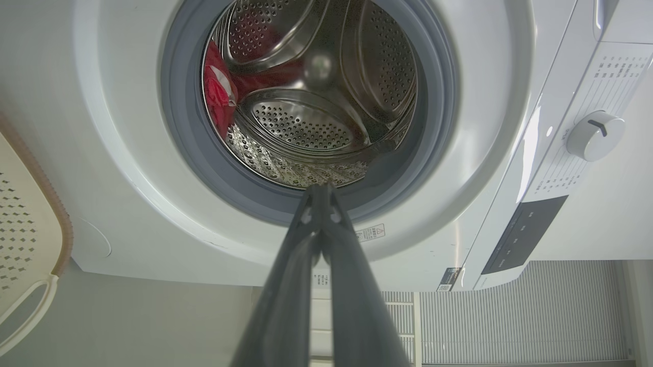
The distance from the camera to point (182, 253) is 0.410 m.
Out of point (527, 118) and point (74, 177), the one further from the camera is point (74, 177).
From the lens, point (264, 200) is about 0.390 m away.
